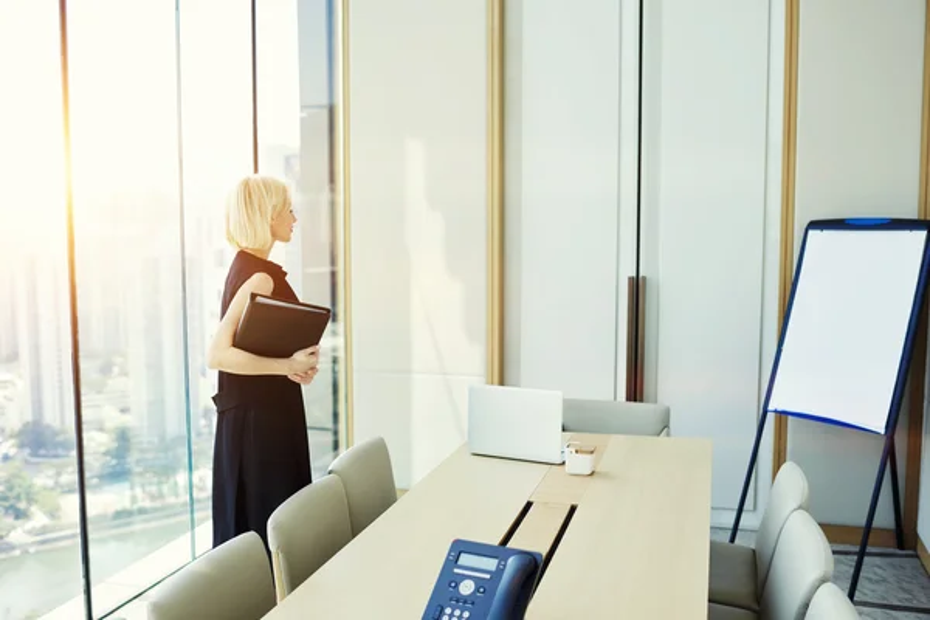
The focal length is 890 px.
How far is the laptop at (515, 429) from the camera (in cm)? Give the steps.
Opposite edges: (467, 424), (562, 424)
Physical size ≈ 32.2 cm
Size in the image = 562 − 467 = 95 px
Distance = focal length × physical size ÷ size in the image = 890 × 32.2 ÷ 95 = 301.7 cm
